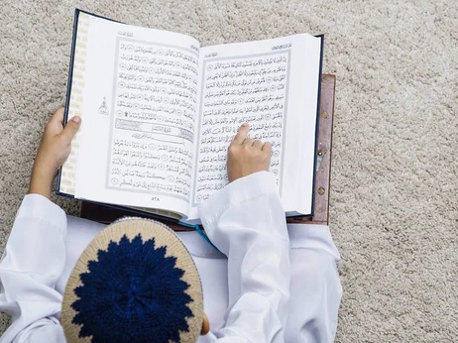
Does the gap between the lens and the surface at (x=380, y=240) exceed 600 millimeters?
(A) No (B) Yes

B

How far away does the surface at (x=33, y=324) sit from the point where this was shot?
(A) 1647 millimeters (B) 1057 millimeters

B

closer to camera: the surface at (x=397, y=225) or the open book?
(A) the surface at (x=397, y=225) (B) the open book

B

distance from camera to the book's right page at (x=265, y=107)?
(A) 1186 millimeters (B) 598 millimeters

A

